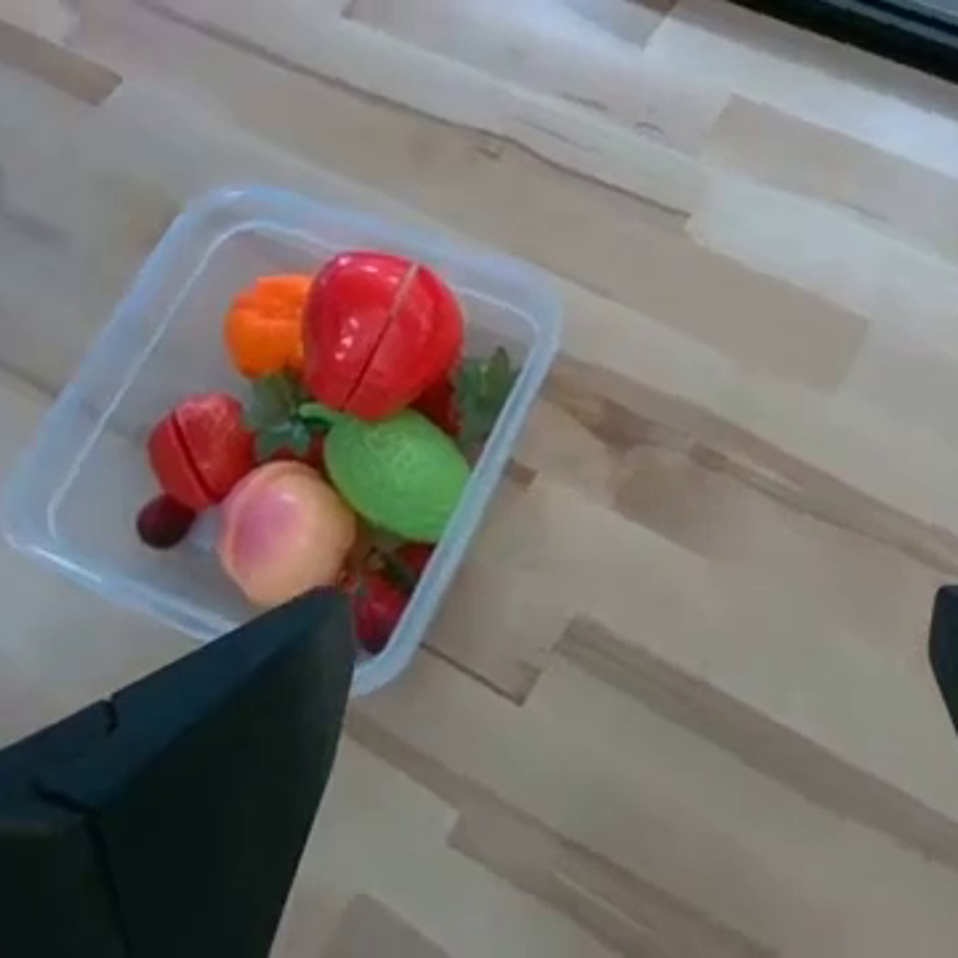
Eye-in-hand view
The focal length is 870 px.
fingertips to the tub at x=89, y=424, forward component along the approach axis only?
Approximately 22.6 cm.

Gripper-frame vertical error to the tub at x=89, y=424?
The gripper should go 4.4 cm down.

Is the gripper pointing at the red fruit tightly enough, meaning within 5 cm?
no

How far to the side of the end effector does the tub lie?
Best guess: 20.6 cm left.

